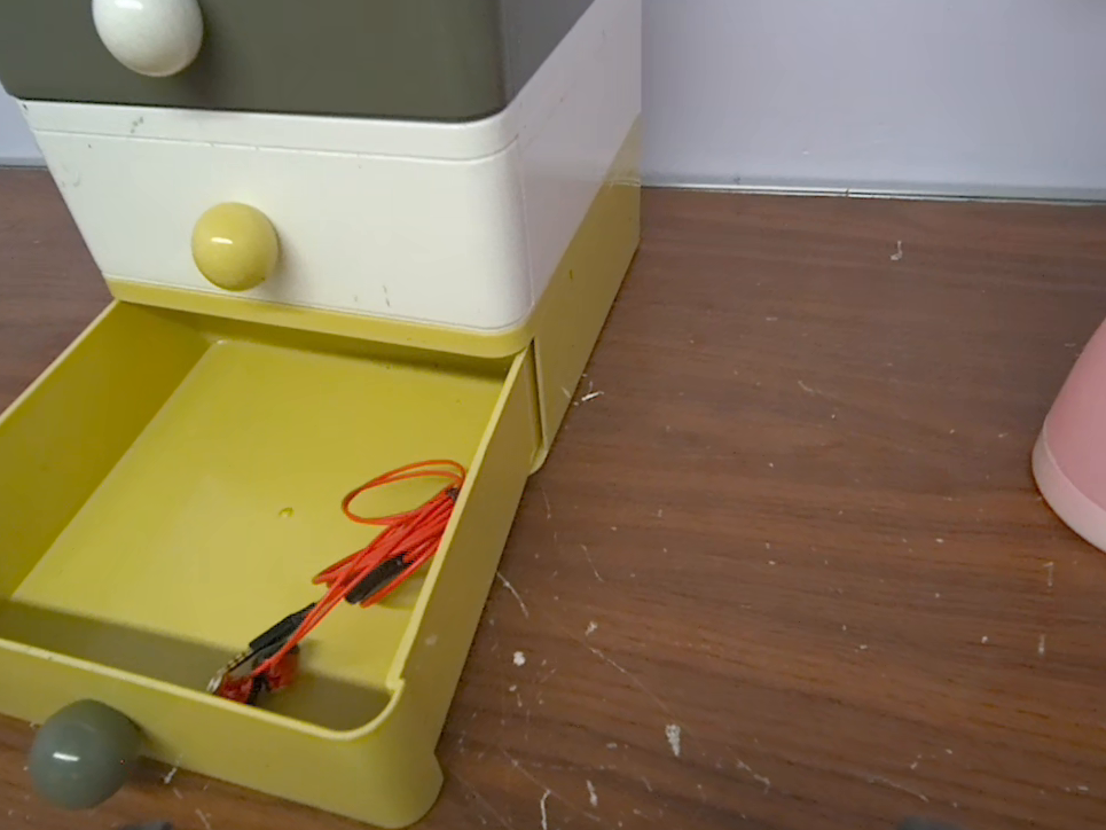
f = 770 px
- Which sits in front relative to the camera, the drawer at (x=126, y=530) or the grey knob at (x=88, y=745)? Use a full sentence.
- The drawer at (x=126, y=530) and the grey knob at (x=88, y=745) differ in depth, and the closer of them is the grey knob.
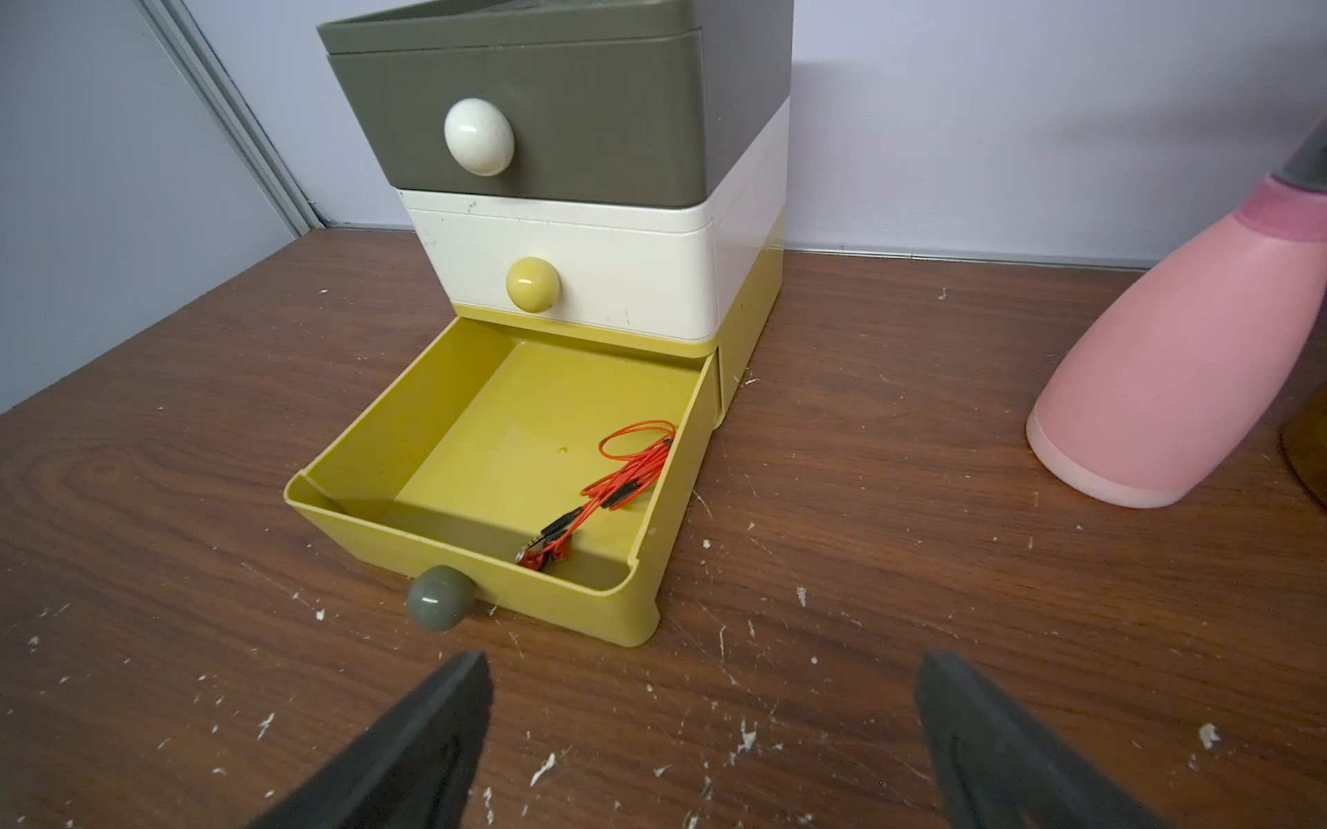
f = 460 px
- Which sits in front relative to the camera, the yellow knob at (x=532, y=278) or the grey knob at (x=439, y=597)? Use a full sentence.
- The yellow knob at (x=532, y=278) and the grey knob at (x=439, y=597) differ in depth, and the closer of them is the grey knob.
